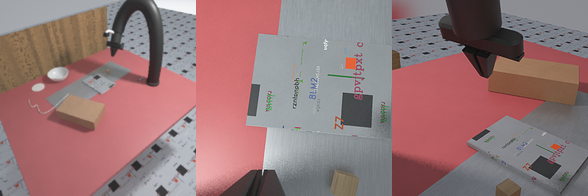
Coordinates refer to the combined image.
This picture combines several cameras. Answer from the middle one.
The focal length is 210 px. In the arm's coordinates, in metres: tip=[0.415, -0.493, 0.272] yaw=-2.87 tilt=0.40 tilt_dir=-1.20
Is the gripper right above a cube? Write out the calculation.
Cube: pixel (344, 183)
Going straight down, the gripper lands at: (287, 151)
Gap right in the image ~ 0.076 m
Gap up in the image ~ -0.037 m
Image right, in the arm's axes = (cos(yaw), sin(yaw)) = (cos(-2.87), sin(-2.87)) = (-0.963, -0.268)
Image up, in the arm's axes = (-sin(yaw), cos(yaw)) = (0.268, -0.963)
Move = gap right * image right + gap up * image up = 0.076 * (-0.963, -0.268) + (-0.037) * (0.268, -0.963) = (-0.083, 0.015) m
Goal = tip + move = (0.415, -0.493) + (-0.083, 0.015) = (0.332, -0.478) m
Length of the move = sqrt((-0.083)**2 + 0.015**2) = 0.084 m
Lined up (within 0.02 m)? 0.084 >= 0.02, so no
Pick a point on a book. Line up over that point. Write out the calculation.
Book: pixel (322, 86)
Going straight down, the gripper lands at: (287, 151)
Gap right in the image ~ 0.050 m
Gap up in the image ~ 0.095 m
Image right, in the arm's axes = (cos(yaw), sin(yaw)) = (cos(-2.87), sin(-2.87)) = (-0.963, -0.268)
Image up, in the arm's axes = (-sin(yaw), cos(yaw)) = (0.268, -0.963)
Move = gap right * image right + gap up * image up = 0.050 * (-0.963, -0.268) + 0.095 * (0.268, -0.963) = (-0.023, -0.105) m
Goal = tip + move = (0.415, -0.493) + (-0.023, -0.105) = (0.392, -0.598) m
Length of the move = sqrt((-0.023)**2 + (-0.105)**2) = 0.107 m
Lined up already (within 0.02 m)? 0.107 >= 0.02, so no
